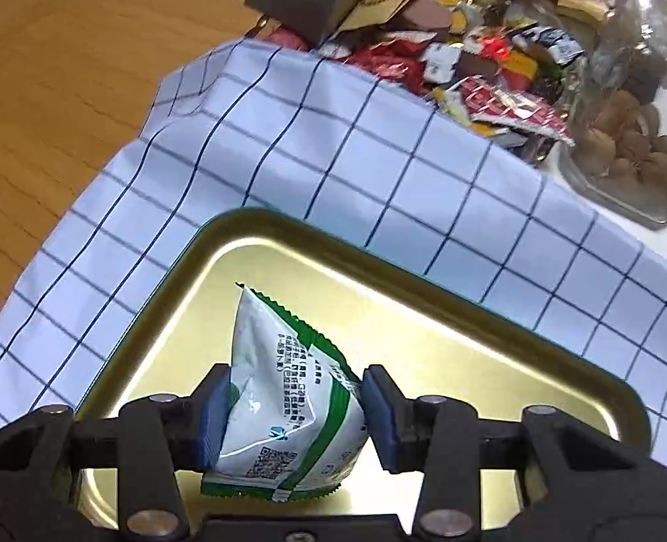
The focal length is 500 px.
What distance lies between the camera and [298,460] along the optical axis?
0.130m

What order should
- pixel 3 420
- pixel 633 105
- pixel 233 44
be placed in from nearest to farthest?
pixel 3 420, pixel 633 105, pixel 233 44

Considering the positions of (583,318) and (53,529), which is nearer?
(53,529)

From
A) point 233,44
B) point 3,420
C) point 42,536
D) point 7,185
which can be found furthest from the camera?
point 7,185

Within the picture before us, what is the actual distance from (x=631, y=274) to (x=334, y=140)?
21.6cm

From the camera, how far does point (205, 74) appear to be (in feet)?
1.154

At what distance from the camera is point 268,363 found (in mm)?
133

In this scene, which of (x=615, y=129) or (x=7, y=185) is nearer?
(x=615, y=129)

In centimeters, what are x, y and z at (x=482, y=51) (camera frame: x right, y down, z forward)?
(12.8, -18.3, 38.0)

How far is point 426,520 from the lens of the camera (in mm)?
62

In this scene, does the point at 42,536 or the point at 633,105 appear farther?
the point at 633,105

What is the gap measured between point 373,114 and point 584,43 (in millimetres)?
279

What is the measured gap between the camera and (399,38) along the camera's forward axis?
14.45 inches

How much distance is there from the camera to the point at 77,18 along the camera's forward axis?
2.915ft

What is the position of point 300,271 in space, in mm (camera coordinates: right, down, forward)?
(-20, 0, 311)

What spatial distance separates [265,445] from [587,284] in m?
0.257

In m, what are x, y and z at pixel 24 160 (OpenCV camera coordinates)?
(-0.514, -0.183, 0.704)

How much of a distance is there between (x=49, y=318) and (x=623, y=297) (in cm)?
37.9

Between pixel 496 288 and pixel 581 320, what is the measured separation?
6.7 cm

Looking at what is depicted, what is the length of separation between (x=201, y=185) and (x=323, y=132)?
88 millimetres

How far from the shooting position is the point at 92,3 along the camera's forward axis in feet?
3.001

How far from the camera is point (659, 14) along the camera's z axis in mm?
248

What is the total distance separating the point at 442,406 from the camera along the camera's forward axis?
9.9 cm
